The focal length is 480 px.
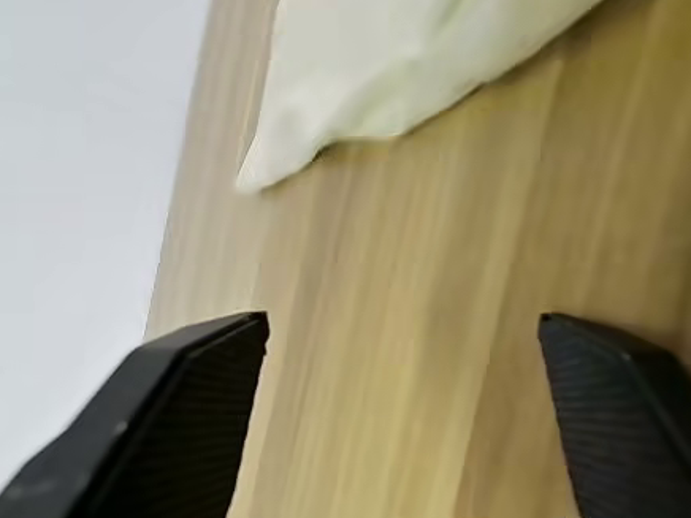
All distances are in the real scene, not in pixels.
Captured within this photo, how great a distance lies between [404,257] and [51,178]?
1.665ft

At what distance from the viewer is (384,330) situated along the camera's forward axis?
0.165 metres

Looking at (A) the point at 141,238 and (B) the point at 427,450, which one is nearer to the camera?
(B) the point at 427,450

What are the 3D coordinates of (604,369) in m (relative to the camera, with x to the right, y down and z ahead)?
(0.039, 0.017, 0.068)

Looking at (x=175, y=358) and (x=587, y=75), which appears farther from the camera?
(x=587, y=75)

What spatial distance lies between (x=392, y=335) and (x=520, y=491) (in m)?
0.067

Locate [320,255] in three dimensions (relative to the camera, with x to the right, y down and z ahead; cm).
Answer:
(-1.1, -0.1, 21.7)

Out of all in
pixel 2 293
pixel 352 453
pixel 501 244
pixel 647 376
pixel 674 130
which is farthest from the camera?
pixel 2 293

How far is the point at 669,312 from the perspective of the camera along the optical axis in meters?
0.082

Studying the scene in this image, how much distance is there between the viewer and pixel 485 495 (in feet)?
0.375

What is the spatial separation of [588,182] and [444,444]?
7.9 cm

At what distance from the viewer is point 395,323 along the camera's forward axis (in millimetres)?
160

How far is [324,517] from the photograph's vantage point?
0.606 ft

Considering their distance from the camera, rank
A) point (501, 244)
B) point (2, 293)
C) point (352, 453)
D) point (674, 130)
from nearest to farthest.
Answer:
point (674, 130), point (501, 244), point (352, 453), point (2, 293)

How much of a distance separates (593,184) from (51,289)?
23.11 inches

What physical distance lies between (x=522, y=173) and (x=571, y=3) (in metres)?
0.038

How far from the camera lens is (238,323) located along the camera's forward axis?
0.090 metres

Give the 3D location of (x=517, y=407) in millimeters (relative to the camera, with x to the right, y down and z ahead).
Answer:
(41, 36, 110)

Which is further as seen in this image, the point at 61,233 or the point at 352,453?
the point at 61,233

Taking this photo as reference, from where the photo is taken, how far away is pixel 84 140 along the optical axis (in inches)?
21.63

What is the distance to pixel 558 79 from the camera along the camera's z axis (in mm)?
110

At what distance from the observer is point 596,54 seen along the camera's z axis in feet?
0.334

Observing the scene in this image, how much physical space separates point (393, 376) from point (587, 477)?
86mm
